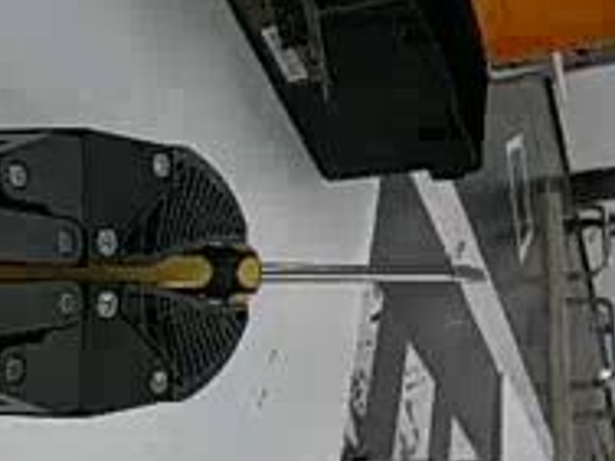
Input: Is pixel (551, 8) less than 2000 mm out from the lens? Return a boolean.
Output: True
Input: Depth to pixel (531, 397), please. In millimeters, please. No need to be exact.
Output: 5656 mm
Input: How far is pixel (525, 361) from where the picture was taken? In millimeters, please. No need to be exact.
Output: 5911 mm
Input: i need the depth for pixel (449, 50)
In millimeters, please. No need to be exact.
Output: 722 mm
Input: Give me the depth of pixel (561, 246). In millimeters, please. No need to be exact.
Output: 8008 mm
